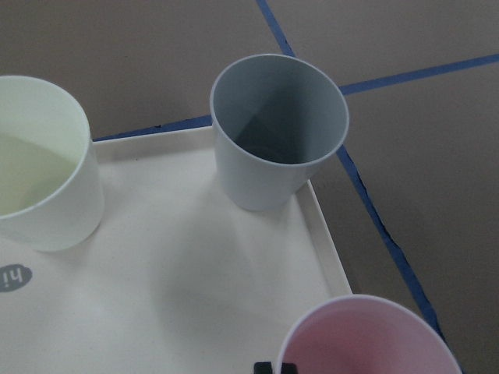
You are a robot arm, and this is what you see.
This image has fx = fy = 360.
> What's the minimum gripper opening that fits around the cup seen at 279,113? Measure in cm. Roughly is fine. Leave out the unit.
7
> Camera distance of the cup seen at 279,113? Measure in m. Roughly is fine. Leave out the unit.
0.25
